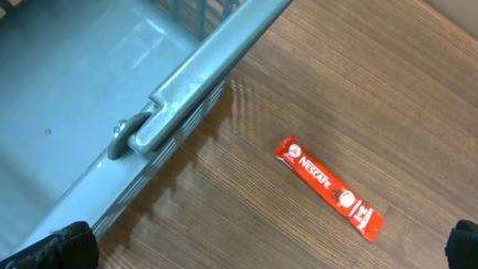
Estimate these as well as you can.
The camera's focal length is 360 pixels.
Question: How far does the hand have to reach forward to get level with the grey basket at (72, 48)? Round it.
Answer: 32 cm along the approach axis.

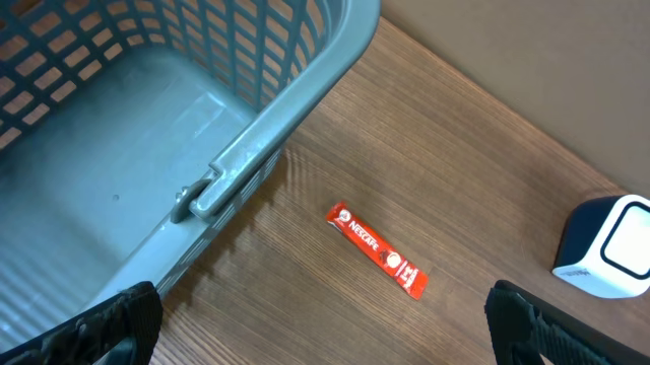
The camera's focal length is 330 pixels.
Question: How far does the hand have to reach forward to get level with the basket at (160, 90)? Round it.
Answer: 35 cm along the approach axis.

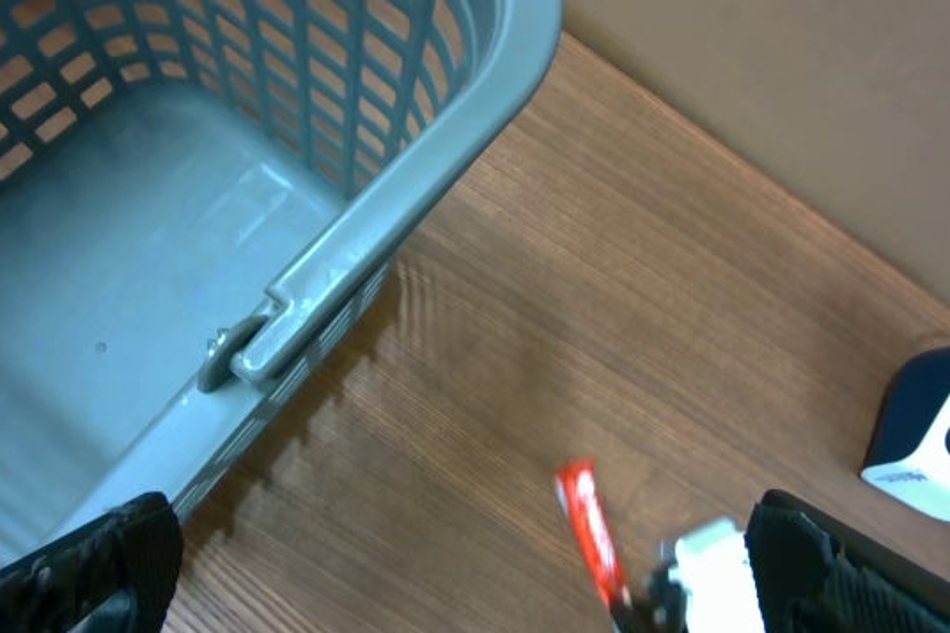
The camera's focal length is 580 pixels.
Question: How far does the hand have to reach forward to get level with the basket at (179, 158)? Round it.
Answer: 34 cm along the approach axis.

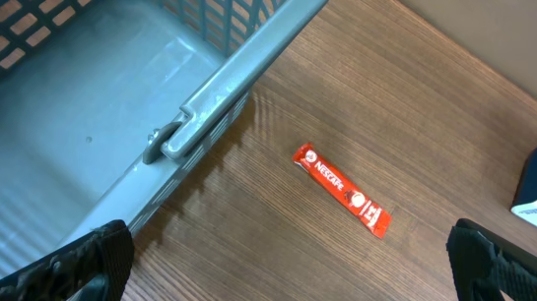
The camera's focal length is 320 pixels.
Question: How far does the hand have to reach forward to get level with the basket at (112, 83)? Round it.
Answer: 30 cm along the approach axis.

